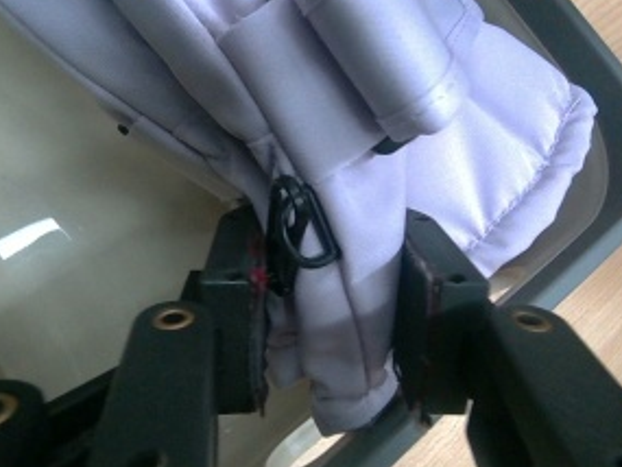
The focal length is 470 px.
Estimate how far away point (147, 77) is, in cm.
9.0
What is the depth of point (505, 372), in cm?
6.4
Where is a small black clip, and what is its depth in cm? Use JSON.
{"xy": [297, 212], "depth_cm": 8.5}
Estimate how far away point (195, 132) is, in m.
0.09
